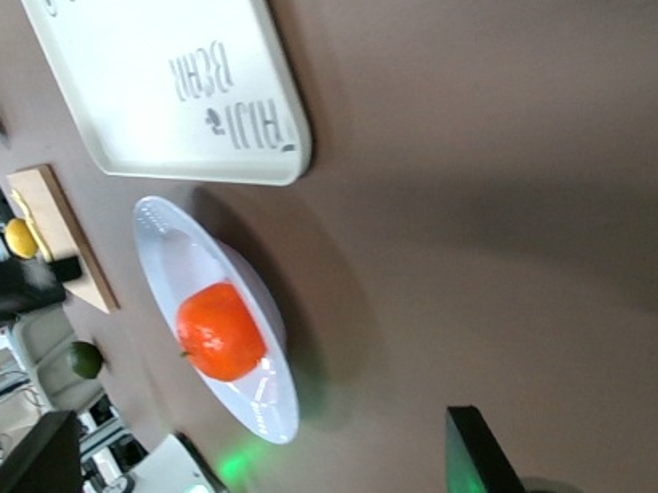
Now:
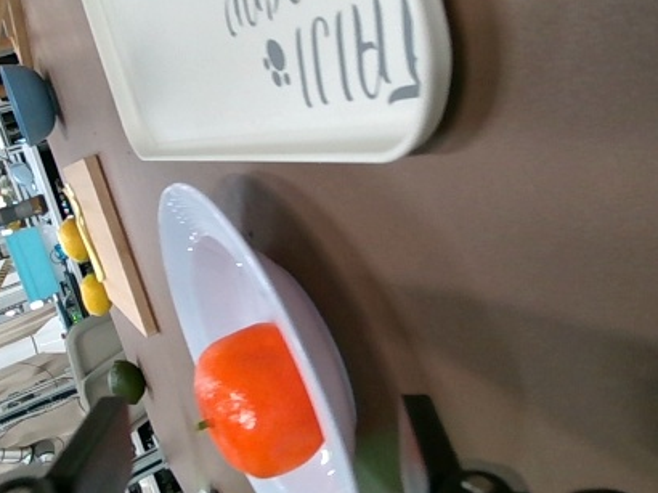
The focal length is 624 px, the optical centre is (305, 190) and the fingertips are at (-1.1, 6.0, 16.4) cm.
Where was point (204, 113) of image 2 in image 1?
[162, 145]
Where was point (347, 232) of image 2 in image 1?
[268, 223]
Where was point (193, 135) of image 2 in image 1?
[155, 161]
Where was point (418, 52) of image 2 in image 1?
[293, 132]
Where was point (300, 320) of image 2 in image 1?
[245, 278]
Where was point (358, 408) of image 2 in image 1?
[286, 331]
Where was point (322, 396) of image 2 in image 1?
[265, 322]
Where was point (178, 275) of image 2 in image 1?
[150, 259]
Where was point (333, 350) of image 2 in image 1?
[267, 296]
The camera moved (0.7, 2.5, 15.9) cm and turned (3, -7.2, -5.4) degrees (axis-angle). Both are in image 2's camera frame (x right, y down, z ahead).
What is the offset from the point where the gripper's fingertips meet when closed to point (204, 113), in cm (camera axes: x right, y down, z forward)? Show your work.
Match in image 1: (162, 145)
Lens distortion: small
Corrected for the turn = (162, 145) rotated by (-3, 7.2, 5.4) degrees = (246, 169)
Disparity in y = 169 - 113 = 56 px
Pixels from centre = 169 - 190 = -21 px
Depth = (focal length · move down - pixels from centre · move ahead) / disparity = (624 · 2.5 - (-21) · 15.9) / 56 = (1560 - (-333.9)) / 56 = 1893.9 / 56 = 33.8 cm
Right of the camera = (x - centre x) · depth / focal length = (204 - 305) · 33.8 / 624 = -5.5 cm
Down from the camera = (y - centre y) · depth / focal length = (113 - 190) · 33.8 / 624 = -4.2 cm
Offset = (right, down, depth) - fingertips = (-5.5, -4.2, 33.8) - (-1.1, 6.0, 16.4) = (-4.4, -10.2, 17.4) cm
Would closing now pinch that exact spot? no
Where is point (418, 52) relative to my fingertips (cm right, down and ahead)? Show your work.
Match in image 1: (293, 132)
Lens distortion: small
Corrected for the turn = (293, 132) rotated by (-3, 7.2, 5.4) degrees = (375, 167)
Disparity in y = 167 - 52 = 115 px
Pixels from centre = 167 - 190 = -23 px
Depth = (focal length · move down - pixels from centre · move ahead) / disparity = (624 · 2.5 - (-23) · 15.9) / 115 = (1560 - (-365.7)) / 115 = 1925.7 / 115 = 16.7 cm
Right of the camera = (x - centre x) · depth / focal length = (418 - 305) · 16.7 / 624 = 3.0 cm
Down from the camera = (y - centre y) · depth / focal length = (52 - 190) · 16.7 / 624 = -3.7 cm
Offset = (right, down, depth) - fingertips = (3.0, -3.7, 16.7) - (-1.1, 6.0, 16.4) = (4.1, -9.7, 0.3) cm
Would closing now pinch that exact spot? no
